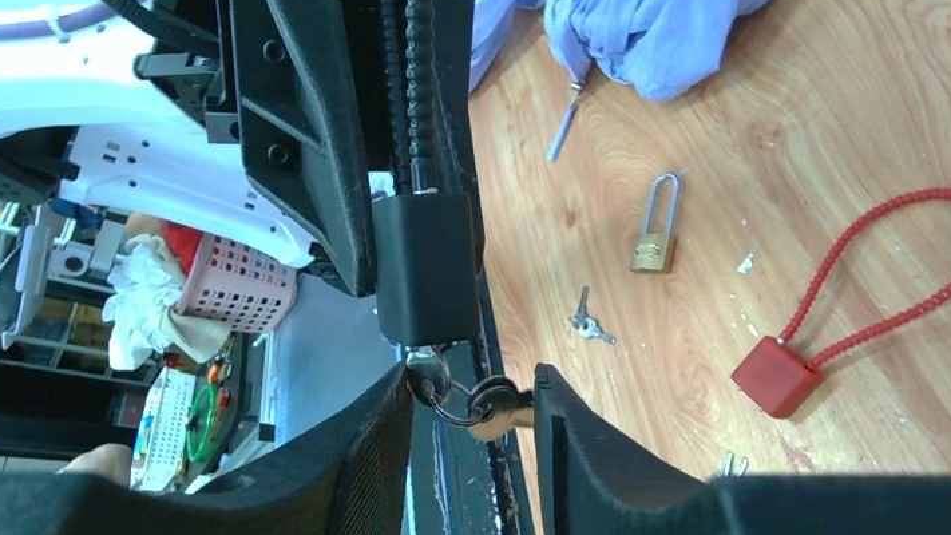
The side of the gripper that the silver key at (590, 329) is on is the right.
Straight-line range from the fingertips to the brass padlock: 272mm.
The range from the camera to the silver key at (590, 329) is 435mm.
